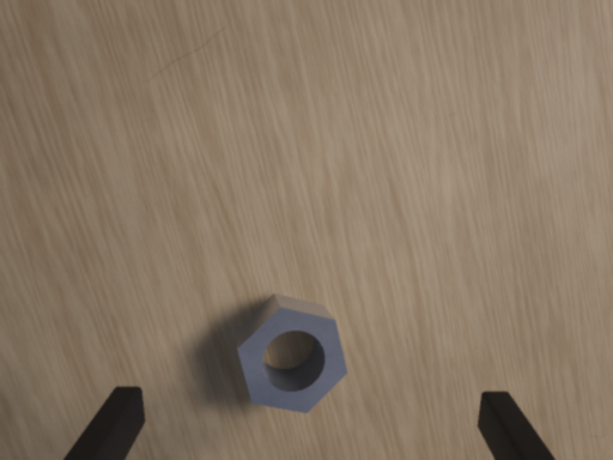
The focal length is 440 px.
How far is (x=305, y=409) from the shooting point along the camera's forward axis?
169mm

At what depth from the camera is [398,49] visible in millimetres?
181

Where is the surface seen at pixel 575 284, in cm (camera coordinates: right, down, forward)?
(13.0, 2.6, 21.1)

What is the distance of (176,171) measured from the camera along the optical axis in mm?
170

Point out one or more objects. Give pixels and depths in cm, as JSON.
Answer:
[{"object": "nut", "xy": [301, 377], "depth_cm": 17.7}]

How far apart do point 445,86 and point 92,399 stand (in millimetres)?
194

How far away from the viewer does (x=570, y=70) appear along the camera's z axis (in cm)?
19.7

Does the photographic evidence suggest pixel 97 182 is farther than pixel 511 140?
No

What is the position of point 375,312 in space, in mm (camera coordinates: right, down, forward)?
(30, 36, 192)

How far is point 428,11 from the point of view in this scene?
0.182m

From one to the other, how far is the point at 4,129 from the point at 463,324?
20.3cm

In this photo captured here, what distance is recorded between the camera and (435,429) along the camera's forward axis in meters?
0.205

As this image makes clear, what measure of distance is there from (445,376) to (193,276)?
124mm

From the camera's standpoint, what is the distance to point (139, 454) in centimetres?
17.9

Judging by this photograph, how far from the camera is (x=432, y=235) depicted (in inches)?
7.62

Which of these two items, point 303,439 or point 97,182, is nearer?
point 97,182

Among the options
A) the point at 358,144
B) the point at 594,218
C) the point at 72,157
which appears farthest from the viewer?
the point at 594,218

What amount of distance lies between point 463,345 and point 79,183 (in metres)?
0.178
